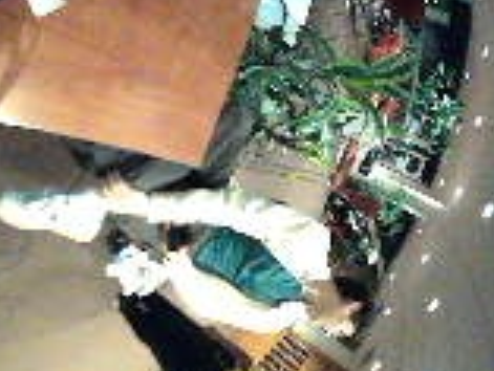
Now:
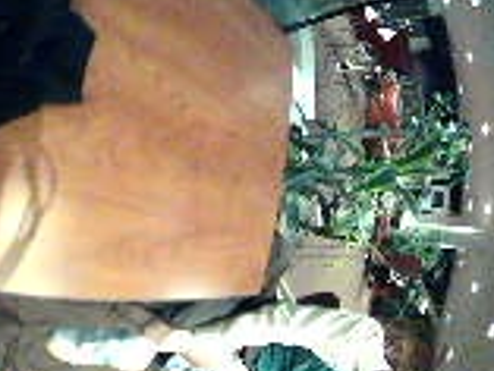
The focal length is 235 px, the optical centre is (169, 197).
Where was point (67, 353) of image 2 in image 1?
[16, 217]
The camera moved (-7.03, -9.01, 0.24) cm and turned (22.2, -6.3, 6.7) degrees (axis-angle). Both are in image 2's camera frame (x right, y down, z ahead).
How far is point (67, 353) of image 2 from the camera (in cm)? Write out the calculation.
Same point in image 1: (16, 217)
Lens distortion: too large to triangulate
Estimated depth ~ 53.4 cm
